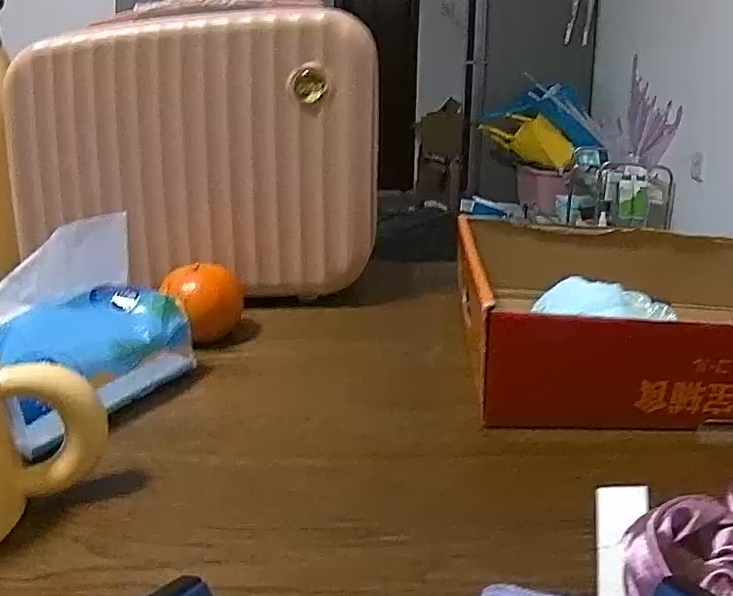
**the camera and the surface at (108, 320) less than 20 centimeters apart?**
no

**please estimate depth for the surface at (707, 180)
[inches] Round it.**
70

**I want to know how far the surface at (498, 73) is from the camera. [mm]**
2954

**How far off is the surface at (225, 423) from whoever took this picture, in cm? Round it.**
39

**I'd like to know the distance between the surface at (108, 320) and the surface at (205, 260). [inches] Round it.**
6

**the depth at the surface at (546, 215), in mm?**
2705

